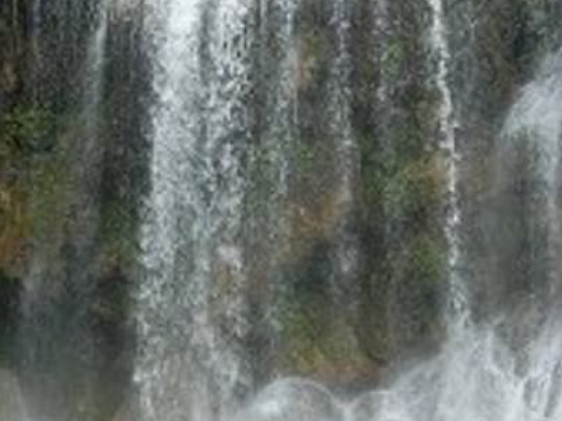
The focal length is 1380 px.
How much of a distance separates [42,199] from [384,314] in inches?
181

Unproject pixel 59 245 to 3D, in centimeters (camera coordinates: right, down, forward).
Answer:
(-279, 44, 1743)

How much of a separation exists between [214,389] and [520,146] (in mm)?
4824

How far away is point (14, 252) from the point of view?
17.4m

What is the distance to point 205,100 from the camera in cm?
1751

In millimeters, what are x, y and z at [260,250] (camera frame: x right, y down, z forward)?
(-247, 497, 17053)

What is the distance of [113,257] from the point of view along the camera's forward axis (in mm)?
17204

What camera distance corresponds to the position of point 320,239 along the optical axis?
56.3ft

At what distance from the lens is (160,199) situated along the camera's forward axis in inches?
682

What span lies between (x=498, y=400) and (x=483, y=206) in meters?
2.80

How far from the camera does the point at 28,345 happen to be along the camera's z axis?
17.3 metres

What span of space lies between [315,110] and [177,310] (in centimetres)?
307

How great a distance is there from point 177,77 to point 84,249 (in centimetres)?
248

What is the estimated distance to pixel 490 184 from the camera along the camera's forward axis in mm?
17183

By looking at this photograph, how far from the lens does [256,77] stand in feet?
57.7

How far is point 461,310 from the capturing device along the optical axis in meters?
16.6

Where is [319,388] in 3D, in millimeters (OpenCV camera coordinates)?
(451, 2093, 16264)

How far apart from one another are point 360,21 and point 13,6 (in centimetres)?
453
